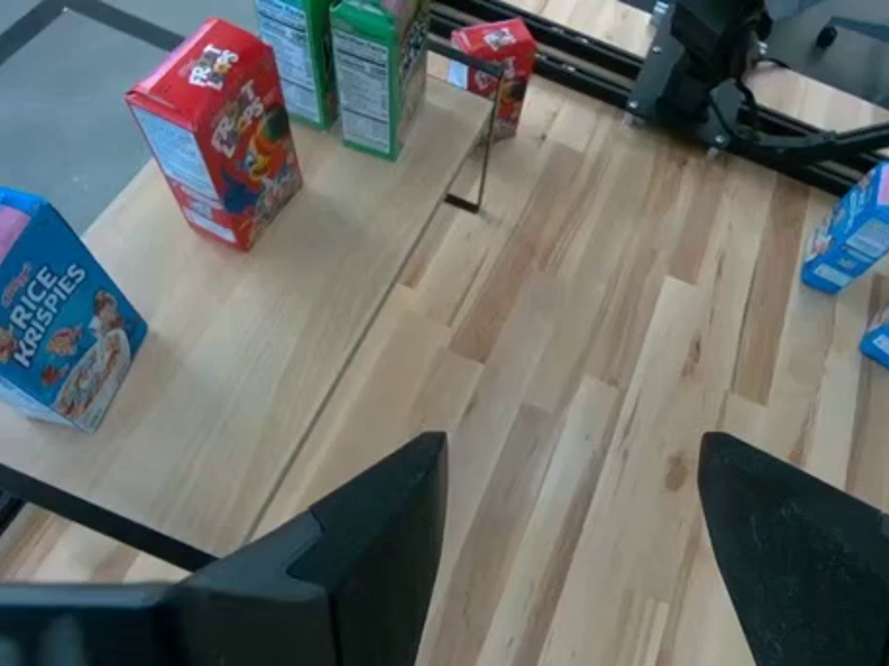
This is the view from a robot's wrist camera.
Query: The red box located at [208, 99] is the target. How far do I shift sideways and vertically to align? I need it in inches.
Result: 6.9 to the left and 2.7 up
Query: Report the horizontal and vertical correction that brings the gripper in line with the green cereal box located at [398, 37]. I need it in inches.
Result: 3.6 to the left and 4.3 up
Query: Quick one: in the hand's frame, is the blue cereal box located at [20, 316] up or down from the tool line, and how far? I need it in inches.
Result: 1.0 down
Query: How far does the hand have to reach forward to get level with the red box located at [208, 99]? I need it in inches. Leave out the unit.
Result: 10.0
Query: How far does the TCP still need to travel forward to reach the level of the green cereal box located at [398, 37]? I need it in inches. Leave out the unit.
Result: 13.2
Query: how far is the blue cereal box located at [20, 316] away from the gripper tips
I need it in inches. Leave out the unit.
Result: 11.9
